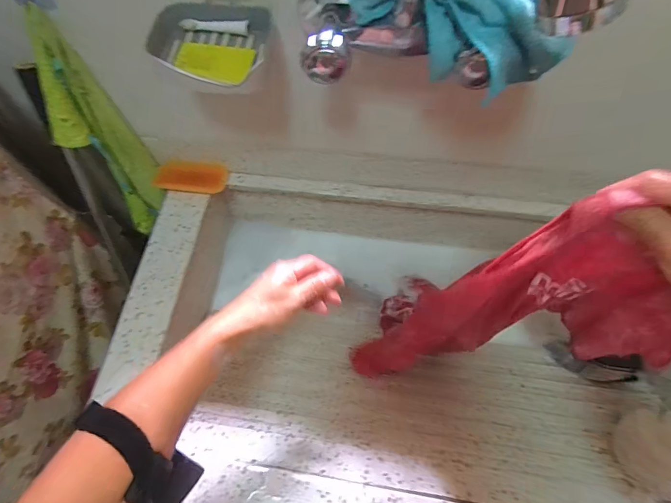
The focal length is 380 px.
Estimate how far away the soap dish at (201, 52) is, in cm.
42.1
